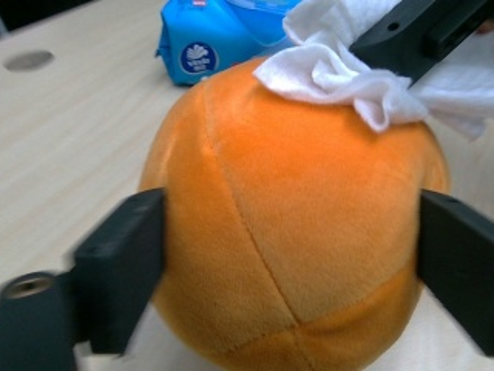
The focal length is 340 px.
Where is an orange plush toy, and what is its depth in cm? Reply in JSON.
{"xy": [287, 291], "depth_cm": 7.4}
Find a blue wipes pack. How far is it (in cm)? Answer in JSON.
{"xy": [218, 31], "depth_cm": 28.1}
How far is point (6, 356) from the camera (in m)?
0.04
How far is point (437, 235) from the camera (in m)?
0.08
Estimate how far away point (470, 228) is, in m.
0.07
